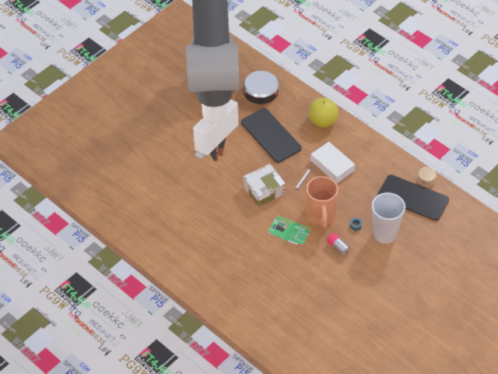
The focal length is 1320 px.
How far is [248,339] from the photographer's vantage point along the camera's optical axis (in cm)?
279.2

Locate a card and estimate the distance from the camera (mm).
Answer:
(289, 231), 2959 mm

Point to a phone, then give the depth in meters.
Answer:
(416, 197), 3.002 meters

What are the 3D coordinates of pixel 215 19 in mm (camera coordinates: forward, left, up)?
(2513, 63, 317)

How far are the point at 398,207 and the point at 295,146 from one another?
1.066 ft

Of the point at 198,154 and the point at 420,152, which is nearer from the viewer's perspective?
the point at 198,154

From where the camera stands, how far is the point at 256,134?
312.0cm

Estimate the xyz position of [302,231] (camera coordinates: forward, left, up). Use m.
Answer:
(2.957, -0.119, -0.100)

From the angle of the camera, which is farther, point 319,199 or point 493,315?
point 319,199

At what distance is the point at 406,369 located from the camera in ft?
9.00

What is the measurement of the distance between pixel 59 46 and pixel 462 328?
2145 mm

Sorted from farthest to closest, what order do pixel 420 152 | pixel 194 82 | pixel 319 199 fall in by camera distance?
pixel 420 152
pixel 319 199
pixel 194 82

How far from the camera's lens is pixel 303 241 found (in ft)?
9.65

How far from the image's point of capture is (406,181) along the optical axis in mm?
3030

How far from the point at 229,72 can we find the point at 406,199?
695 millimetres

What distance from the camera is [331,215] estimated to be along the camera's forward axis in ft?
9.69

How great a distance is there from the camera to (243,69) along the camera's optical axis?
3.26 metres

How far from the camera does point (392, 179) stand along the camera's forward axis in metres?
3.03

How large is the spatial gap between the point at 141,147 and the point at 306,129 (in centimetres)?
39.2
